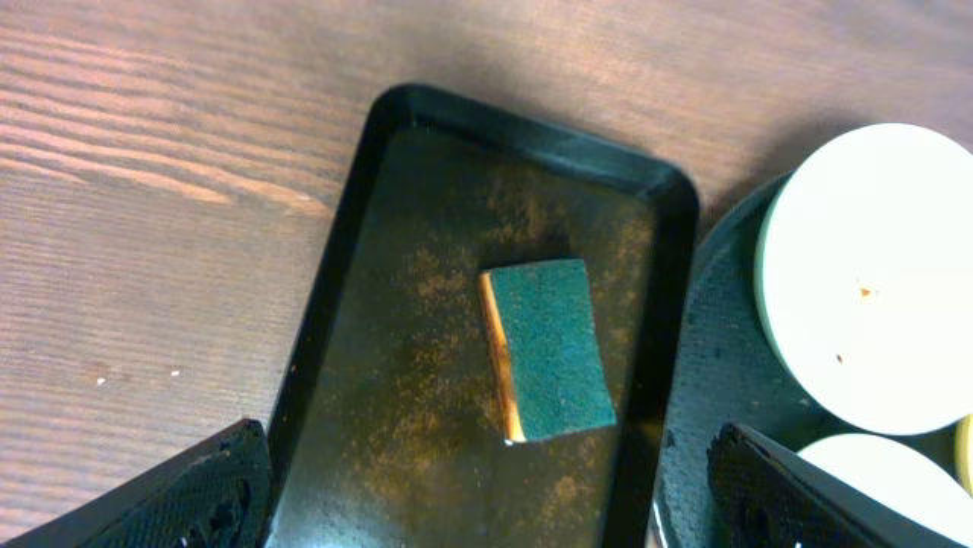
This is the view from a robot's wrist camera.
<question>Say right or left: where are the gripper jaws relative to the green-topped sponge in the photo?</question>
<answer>left</answer>
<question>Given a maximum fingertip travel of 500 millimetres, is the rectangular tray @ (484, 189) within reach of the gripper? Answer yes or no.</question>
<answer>yes</answer>
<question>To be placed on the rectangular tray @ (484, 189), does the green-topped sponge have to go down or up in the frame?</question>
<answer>up</answer>
